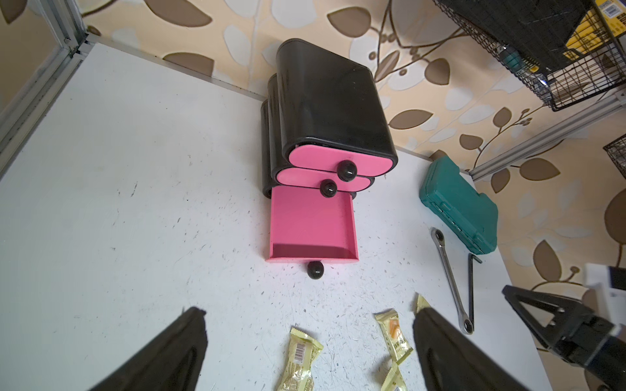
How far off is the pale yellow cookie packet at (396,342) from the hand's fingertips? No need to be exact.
41 centimetres
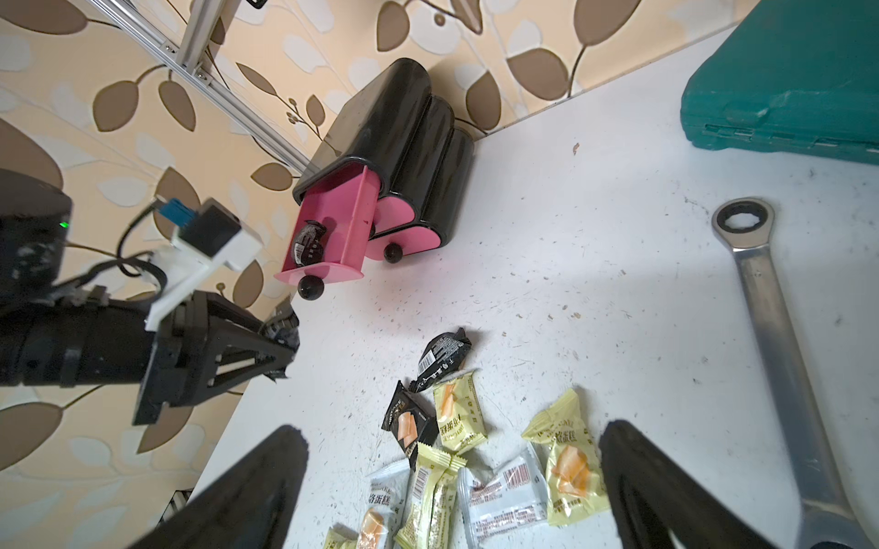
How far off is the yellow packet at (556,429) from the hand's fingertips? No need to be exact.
17 centimetres
